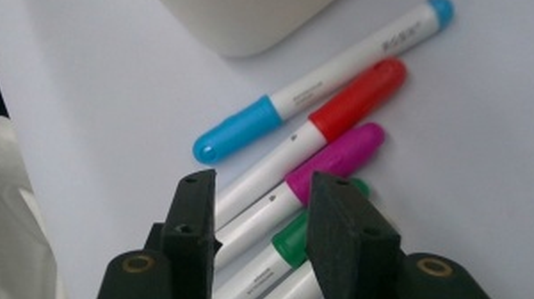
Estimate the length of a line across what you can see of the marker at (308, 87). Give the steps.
Actual size: about 13.5 cm
Edges: (196, 155), (450, 4)
Size in the image = sqrt((450 - 196)^2 + (155 - 4)^2) = 295 px
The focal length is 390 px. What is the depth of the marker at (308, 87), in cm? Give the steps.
Distance from the camera = focal length * actual size / size in the image = 390 * 13.5 / 295 = 17.8 cm
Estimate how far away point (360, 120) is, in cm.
17.8
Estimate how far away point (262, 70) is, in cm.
20.9
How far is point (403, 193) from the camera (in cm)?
17.1
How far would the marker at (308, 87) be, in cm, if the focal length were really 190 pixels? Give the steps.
Distance from the camera = focal length * actual size / size in the image = 190 * 13.5 / 295 = 8.7 cm
